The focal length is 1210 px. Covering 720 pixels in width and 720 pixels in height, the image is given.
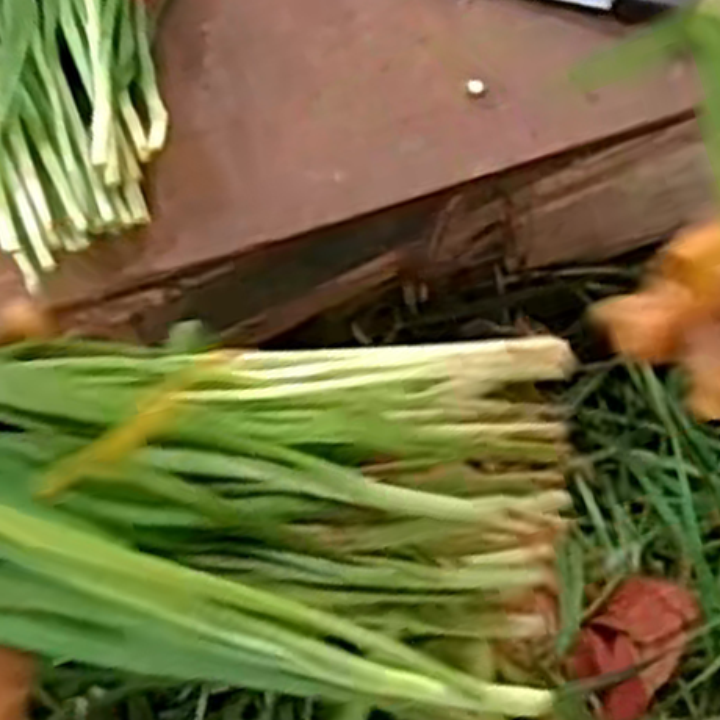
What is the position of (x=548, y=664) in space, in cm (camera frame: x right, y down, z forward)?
(8.7, 13.9, 55.8)

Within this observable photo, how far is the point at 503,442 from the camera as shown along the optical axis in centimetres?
32.9

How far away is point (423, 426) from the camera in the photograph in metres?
0.330

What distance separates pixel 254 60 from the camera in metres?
0.531

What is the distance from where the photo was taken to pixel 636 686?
0.561 m

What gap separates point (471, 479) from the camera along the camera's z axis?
331 millimetres

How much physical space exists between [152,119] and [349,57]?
91mm

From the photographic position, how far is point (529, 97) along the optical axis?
50.7cm

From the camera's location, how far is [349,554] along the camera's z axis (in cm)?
31.7

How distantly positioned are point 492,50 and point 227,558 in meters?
0.289

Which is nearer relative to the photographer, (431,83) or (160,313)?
(431,83)

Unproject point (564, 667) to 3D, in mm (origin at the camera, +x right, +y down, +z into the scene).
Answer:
(94, 141, 557)

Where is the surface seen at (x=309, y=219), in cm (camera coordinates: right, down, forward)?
(-2.1, -5.9, 51.0)

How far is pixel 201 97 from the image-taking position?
0.527 meters

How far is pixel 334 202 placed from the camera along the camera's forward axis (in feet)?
1.678

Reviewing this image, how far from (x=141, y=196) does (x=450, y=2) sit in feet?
0.516

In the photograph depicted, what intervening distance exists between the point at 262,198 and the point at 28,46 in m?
0.113

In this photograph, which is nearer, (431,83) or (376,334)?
(431,83)

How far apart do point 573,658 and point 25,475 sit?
1.066 feet

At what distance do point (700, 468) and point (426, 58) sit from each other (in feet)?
0.905
